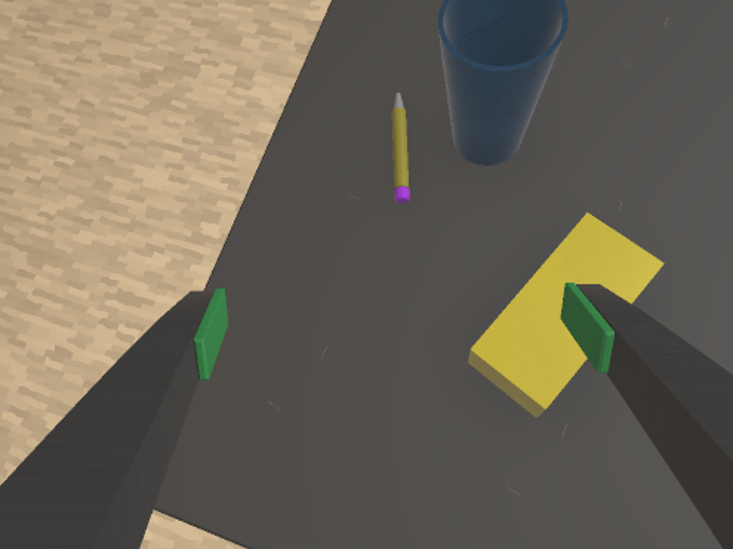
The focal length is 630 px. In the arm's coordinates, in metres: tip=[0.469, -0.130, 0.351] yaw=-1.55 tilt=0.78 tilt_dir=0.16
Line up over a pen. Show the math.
Pen: at (400, 151)
Going straight down, the gripper lands at: (424, 433)
Gap right in the picture ≈ -0.006 m
Gap up in the picture ≈ 0.189 m
Picture right, in the arm's axes = (cos(yaw), sin(yaw)) = (cos(-1.55), sin(-1.55)) = (0.021, -1.000)
Picture up, in the arm's axes = (-sin(yaw), cos(yaw)) = (1.000, 0.021)
Move = gap right · picture right + gap up · picture up = -0.006 · (0.021, -1.000) + 0.189 · (1.000, 0.021) = (0.189, 0.010) m
New position = tip + move = (0.469, -0.130) + (0.189, 0.010) = (0.658, -0.120) m
Length of the move = √(0.189² + 0.010²) = 0.189 m
Already lined up (within 0.02 m)? 0.189 ≥ 0.02, so no
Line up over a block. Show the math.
Block: at (533, 324)
Going straight down, the gripper lands at: (424, 433)
Gap right in the picture ≈ 0.064 m
Gap up in the picture ≈ 0.055 m
Picture right, in the arm's axes = (cos(yaw), sin(yaw)) = (cos(-1.55), sin(-1.55)) = (0.021, -1.000)
Picture up, in the arm's axes = (-sin(yaw), cos(yaw)) = (1.000, 0.021)
Move = gap right · picture right + gap up · picture up = 0.064 · (0.021, -1.000) + 0.055 · (1.000, 0.021) = (0.056, -0.063) m
New position = tip + move = (0.469, -0.130) + (0.056, -0.063) = (0.525, -0.193) m
Length of the move = √(0.056² + (-0.063)²) = 0.084 m
Already lined up (within 0.02 m)? 0.084 ≥ 0.02, so no
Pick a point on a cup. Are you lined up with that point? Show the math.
Cup: at (498, 36)
Going straight down, the gripper lands at: (424, 433)
Gap right in the picture ≈ 0.058 m
Gap up in the picture ≈ 0.228 m
Picture right, in the arm's axes = (cos(yaw), sin(yaw)) = (cos(-1.55), sin(-1.55)) = (0.021, -1.000)
Picture up, in the arm's axes = (-sin(yaw), cos(yaw)) = (1.000, 0.021)
Move = gap right · picture right + gap up · picture up = 0.058 · (0.021, -1.000) + 0.228 · (1.000, 0.021) = (0.229, -0.053) m
New position = tip + move = (0.469, -0.130) + (0.229, -0.053) = (0.698, -0.183) m
Length of the move = √(0.229² + (-0.053)²) = 0.235 m
Lined up (within 0.02 m)? 0.235 ≥ 0.02, so no
